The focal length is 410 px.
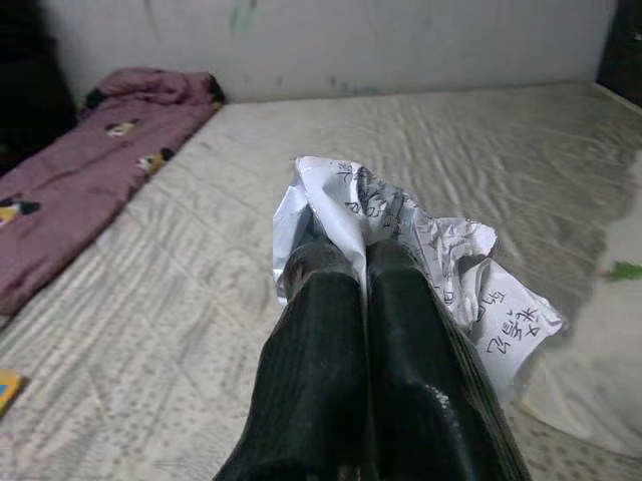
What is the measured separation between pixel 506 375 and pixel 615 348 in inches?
15.03

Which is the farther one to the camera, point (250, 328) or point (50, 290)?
point (50, 290)

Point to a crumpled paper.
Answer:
(402, 234)

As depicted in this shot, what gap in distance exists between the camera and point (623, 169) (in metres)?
0.84

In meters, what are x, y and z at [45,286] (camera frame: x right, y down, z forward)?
(-0.477, 0.085, 0.705)

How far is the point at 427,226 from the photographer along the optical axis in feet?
0.40

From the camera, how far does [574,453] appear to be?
0.40 metres

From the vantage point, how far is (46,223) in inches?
33.13

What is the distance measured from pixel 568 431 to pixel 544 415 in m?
0.02

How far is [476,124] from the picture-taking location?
1082 millimetres

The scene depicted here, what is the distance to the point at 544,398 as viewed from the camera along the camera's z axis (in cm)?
44.4

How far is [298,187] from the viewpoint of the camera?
0.10 m

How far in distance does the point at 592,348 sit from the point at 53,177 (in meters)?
1.13

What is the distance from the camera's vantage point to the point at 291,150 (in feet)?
3.43

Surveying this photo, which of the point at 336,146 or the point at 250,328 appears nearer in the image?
the point at 250,328

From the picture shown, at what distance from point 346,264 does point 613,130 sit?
1169mm

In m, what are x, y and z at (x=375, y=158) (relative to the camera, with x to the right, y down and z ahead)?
(0.129, -0.185, 0.967)

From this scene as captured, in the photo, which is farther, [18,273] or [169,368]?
[18,273]
